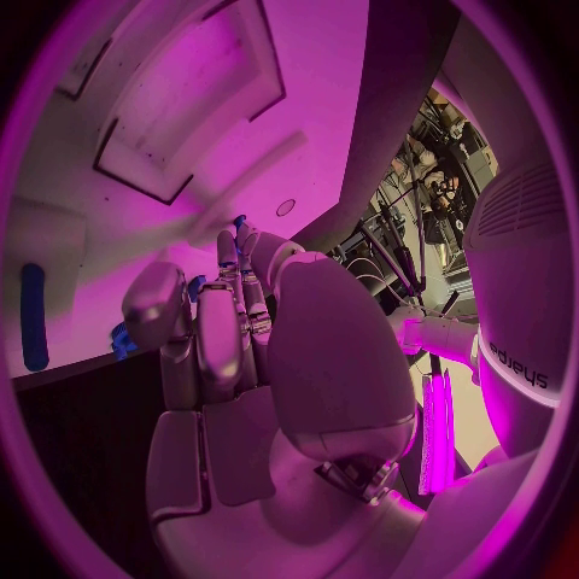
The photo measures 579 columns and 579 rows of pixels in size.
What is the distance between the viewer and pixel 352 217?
15.97 inches

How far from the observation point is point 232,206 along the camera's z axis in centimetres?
11.4

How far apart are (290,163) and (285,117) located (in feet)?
0.11

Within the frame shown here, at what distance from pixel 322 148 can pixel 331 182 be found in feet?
0.22

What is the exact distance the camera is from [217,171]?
0.08 m

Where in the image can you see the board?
[134,181]

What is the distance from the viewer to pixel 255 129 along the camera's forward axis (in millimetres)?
74

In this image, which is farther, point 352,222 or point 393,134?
point 352,222

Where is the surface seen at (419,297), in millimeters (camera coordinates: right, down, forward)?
(600, 32, 580)

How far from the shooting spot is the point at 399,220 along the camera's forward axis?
4.137ft

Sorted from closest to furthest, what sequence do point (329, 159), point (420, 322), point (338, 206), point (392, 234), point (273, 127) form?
1. point (273, 127)
2. point (329, 159)
3. point (338, 206)
4. point (420, 322)
5. point (392, 234)

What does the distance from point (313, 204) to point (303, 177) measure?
0.219ft

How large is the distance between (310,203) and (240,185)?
115 mm

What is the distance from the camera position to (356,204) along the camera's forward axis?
31.8cm

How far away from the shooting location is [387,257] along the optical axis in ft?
1.90

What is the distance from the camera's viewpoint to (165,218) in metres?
0.09

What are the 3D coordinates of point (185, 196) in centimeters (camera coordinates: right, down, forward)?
(-6.1, -4.6, 8.3)

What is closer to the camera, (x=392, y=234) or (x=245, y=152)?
(x=245, y=152)
